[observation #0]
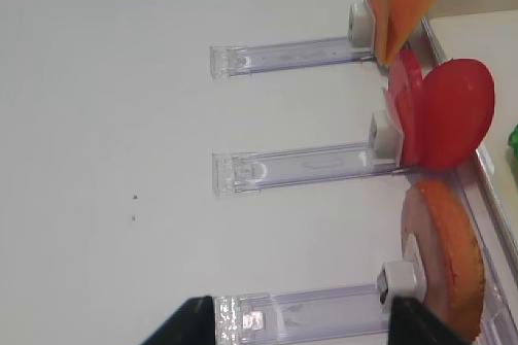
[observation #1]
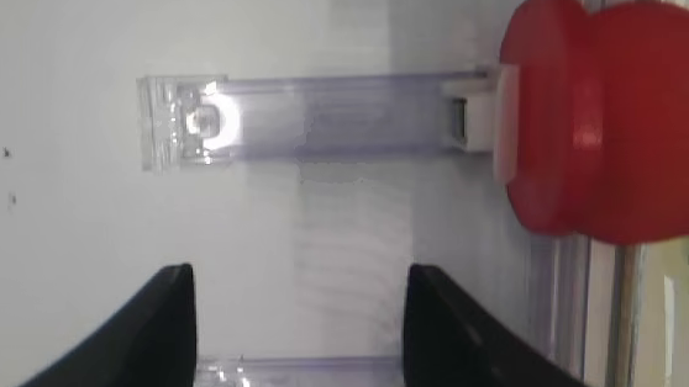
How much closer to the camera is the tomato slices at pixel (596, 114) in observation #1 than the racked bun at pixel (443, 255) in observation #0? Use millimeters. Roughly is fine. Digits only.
74

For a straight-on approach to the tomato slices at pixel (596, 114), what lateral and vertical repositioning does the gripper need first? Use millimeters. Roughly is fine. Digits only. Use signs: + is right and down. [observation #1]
[85, -16]

